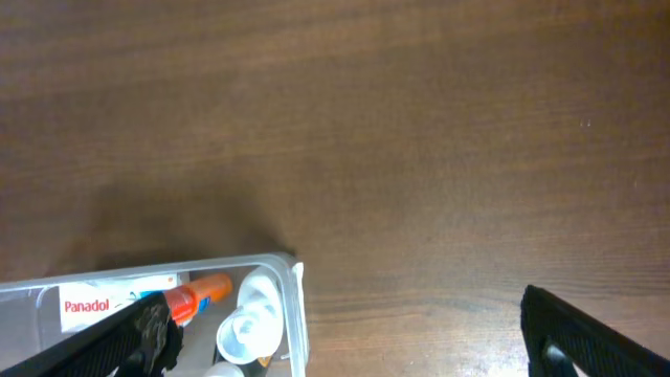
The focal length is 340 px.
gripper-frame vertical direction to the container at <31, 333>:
Down.
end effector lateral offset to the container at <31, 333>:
32.4 centimeters to the left.
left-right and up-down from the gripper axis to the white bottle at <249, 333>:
5.1 centimeters to the left, 9.8 centimeters down.
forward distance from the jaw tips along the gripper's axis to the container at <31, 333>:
19.1 centimeters.
